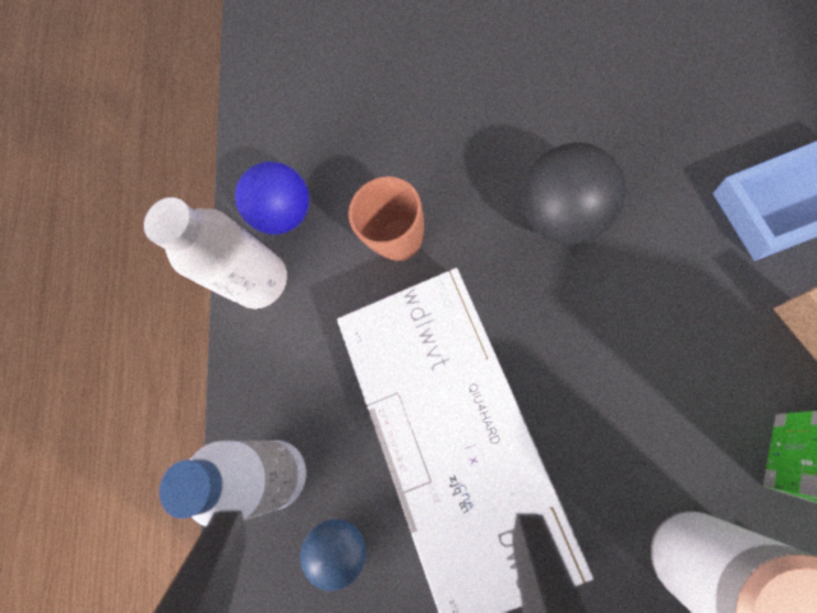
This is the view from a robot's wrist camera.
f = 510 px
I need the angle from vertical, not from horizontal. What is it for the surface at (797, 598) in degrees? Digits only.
90
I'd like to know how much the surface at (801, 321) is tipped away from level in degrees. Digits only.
90
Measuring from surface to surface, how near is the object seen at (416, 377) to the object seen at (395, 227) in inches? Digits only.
1.1
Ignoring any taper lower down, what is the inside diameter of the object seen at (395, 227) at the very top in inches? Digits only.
1.8
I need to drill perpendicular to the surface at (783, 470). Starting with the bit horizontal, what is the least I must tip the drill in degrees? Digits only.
0
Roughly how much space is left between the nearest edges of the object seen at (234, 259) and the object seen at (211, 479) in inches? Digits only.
4.2
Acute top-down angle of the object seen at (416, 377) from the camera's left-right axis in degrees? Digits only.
69
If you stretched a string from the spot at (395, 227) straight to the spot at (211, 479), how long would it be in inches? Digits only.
8.8
